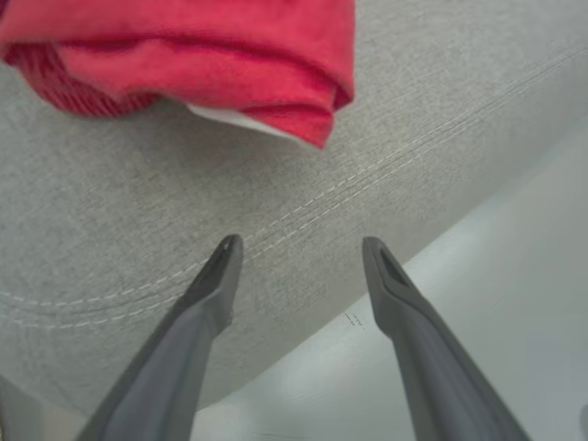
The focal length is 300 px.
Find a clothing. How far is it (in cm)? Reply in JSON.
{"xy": [174, 55], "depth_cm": 7.6}
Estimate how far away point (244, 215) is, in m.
0.127
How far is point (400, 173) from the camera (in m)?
0.165
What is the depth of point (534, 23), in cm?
21.0
